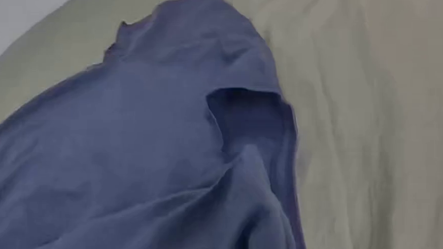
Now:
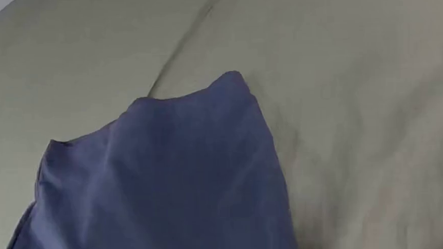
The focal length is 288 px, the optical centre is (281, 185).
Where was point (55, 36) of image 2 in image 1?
[77, 31]
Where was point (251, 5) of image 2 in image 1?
out of view
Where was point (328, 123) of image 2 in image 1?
[235, 8]
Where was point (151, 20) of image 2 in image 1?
[144, 4]
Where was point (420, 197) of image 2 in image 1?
[276, 15]
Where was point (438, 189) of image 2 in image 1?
[286, 12]
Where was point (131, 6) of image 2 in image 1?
[127, 3]
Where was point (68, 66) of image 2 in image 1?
[97, 35]
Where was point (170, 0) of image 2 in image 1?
out of view
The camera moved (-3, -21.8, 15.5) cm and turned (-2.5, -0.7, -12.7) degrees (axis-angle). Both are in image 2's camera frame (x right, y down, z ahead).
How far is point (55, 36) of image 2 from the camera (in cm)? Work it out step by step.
Same point in image 1: (77, 31)
Lens distortion: too large to triangulate
Estimated depth: about 26.9 cm
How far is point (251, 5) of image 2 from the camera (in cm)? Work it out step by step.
Same point in image 1: out of view, so can't triangulate
Estimated depth: about 23.5 cm
